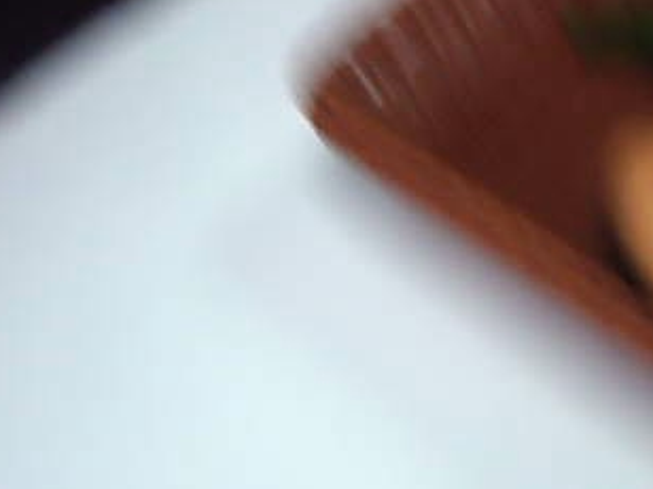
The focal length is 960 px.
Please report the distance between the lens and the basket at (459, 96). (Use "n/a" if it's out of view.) 45.6 cm
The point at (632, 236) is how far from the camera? 34.6 cm
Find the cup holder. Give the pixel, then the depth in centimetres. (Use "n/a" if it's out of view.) n/a
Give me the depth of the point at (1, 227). 54.0 cm
